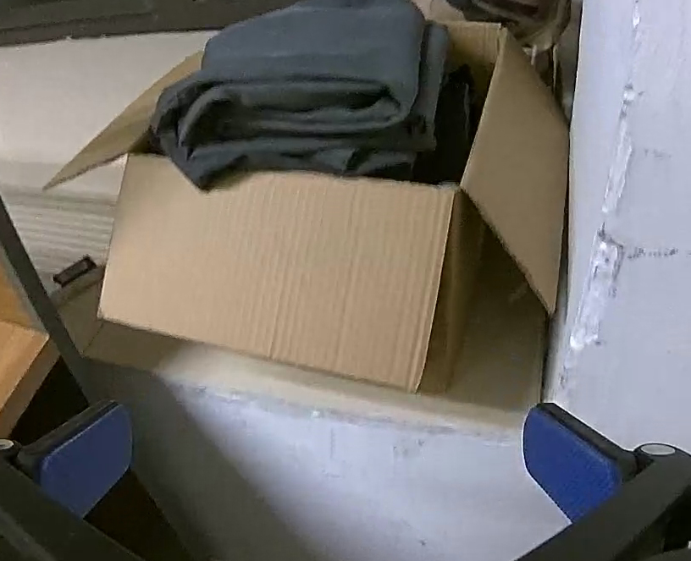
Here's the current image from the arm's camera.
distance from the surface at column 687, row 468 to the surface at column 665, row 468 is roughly 0.4 cm
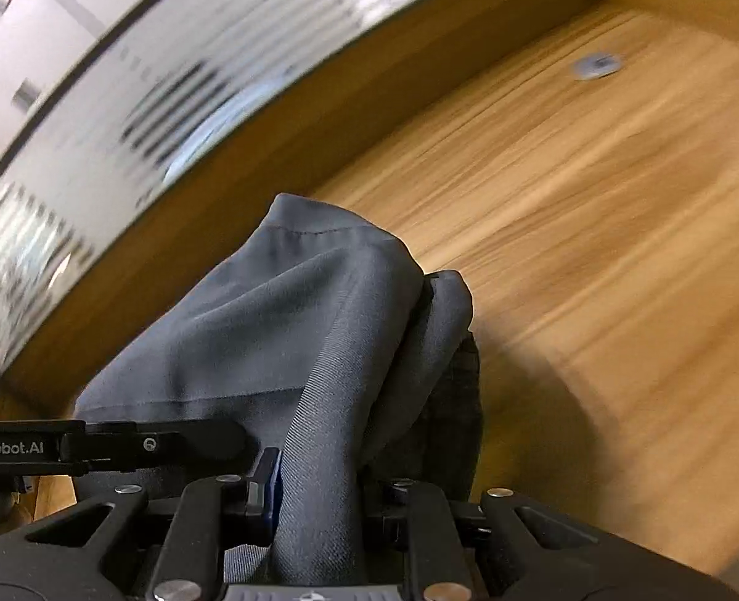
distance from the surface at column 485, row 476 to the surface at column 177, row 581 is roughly 23.3 cm
